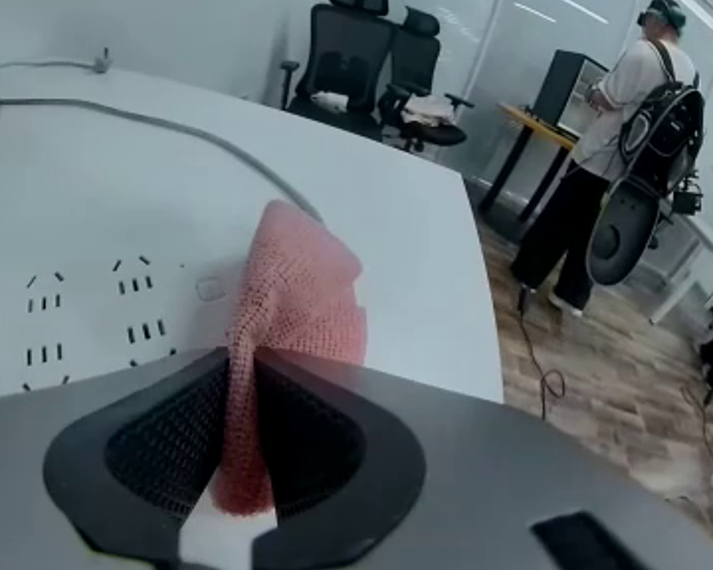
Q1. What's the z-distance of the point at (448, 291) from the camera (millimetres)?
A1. about 243 mm

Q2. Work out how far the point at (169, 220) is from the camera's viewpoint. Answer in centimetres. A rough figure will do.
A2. about 17 cm

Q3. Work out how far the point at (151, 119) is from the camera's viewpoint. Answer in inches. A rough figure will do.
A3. about 10 in

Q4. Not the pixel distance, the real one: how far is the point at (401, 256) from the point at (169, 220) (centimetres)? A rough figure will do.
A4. about 18 cm

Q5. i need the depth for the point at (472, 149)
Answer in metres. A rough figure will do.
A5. about 2.44 m

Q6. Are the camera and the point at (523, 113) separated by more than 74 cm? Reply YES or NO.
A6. YES

